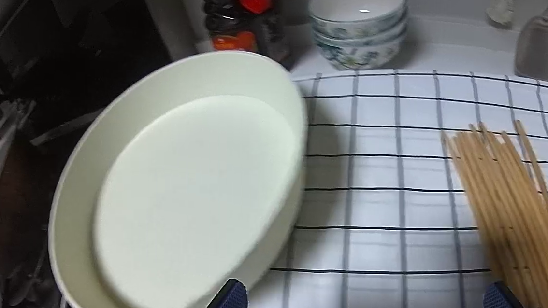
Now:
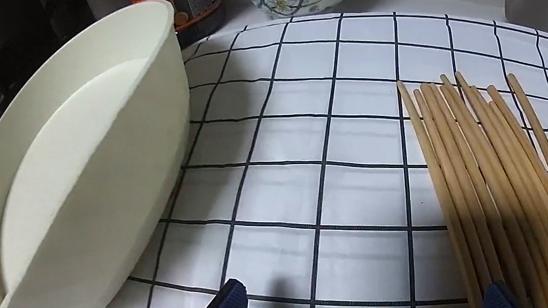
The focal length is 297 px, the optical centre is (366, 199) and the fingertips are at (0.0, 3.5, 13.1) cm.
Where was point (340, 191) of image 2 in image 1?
[410, 207]
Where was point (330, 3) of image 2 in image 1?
[386, 60]
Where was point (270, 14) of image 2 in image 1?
[338, 66]
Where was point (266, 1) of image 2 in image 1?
[338, 57]
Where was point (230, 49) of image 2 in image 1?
[313, 95]
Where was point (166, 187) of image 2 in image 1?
[286, 203]
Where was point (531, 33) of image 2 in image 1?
[533, 84]
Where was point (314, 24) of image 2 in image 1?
[377, 79]
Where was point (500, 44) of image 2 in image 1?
[510, 95]
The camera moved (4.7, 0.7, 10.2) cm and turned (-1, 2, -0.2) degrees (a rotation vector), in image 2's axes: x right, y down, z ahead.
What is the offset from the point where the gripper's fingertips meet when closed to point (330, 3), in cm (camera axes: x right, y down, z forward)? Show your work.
Same point in image 1: (386, 60)
Lens distortion: too large to triangulate
Estimated depth ≈ 23.1 cm
Right of the camera ≈ -3.3 cm
Down from the camera ≈ -18.2 cm
From the fingertips = (right, down, depth) - fingertips = (-3.3, -18.2, 23.1) - (0.0, 3.5, 13.1) = (-3.3, -21.7, 10.0) cm
Would closing now pinch that exact spot? no
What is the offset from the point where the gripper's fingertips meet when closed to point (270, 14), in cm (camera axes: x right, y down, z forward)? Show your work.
Same point in image 1: (338, 66)
Lens distortion: too large to triangulate
Estimated depth ≈ 23.4 cm
Right of the camera ≈ -9.1 cm
Down from the camera ≈ -17.7 cm
From the fingertips = (right, down, depth) - fingertips = (-9.1, -17.7, 23.4) - (0.0, 3.5, 13.1) = (-9.1, -21.2, 10.3) cm
Would closing now pinch that exact spot? no
